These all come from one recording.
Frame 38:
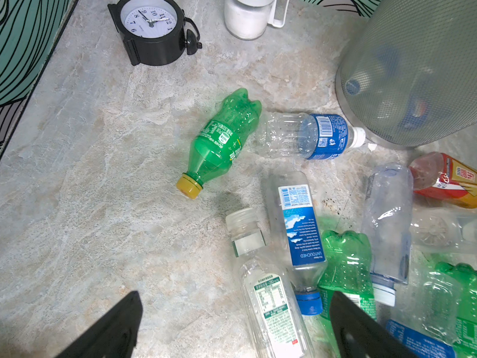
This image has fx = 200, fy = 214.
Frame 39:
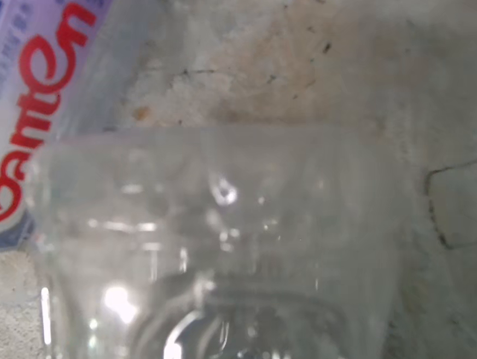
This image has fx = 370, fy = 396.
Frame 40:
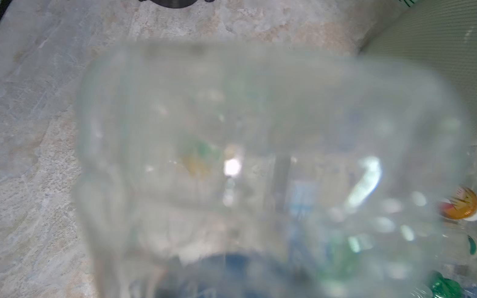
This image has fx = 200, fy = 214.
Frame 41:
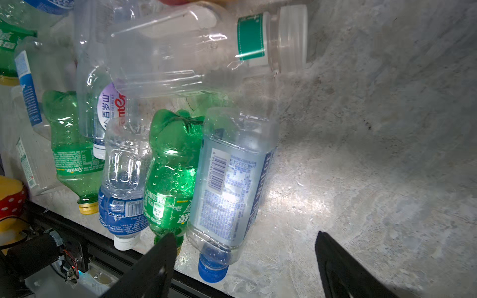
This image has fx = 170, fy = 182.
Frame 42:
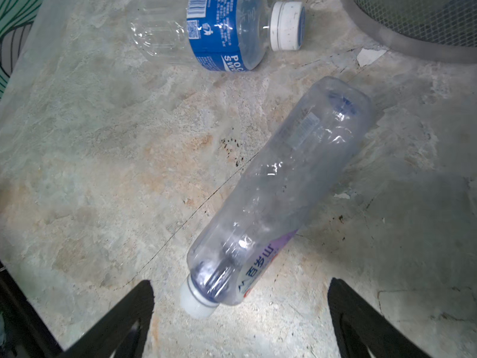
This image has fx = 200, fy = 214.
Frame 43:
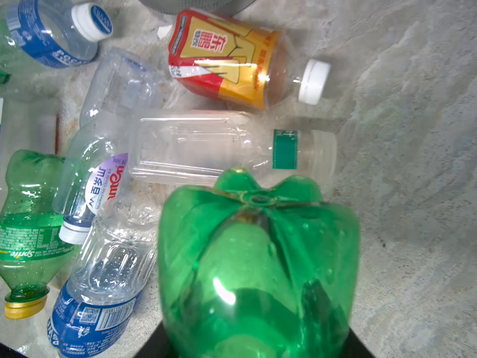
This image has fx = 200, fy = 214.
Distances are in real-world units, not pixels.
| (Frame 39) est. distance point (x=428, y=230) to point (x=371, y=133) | 2.7 cm |
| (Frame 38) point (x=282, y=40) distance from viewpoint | 40.5 cm |
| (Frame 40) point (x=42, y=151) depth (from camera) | 22.4 cm |
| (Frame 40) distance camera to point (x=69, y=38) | 25.1 cm |
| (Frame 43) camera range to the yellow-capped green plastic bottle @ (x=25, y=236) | 20.6 cm |
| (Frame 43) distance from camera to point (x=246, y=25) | 15.5 cm |
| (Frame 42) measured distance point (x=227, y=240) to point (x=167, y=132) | 14.9 cm |
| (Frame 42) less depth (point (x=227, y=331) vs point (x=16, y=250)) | Point (x=227, y=331) |
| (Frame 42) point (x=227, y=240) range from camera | 13.4 cm |
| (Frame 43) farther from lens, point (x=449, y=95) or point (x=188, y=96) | Point (x=188, y=96) |
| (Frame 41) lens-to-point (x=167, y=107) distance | 21.0 cm |
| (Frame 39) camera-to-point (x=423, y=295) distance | 9.8 cm |
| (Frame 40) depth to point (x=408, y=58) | 30.1 cm |
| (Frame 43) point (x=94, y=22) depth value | 21.8 cm |
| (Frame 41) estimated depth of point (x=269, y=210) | 17.9 cm |
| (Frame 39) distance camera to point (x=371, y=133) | 10.0 cm |
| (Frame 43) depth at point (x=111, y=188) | 20.4 cm |
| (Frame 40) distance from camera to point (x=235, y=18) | 32.7 cm |
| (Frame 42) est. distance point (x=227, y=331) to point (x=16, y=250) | 33.7 cm |
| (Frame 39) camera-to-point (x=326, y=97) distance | 10.2 cm |
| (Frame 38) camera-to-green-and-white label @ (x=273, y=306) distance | 20.8 cm |
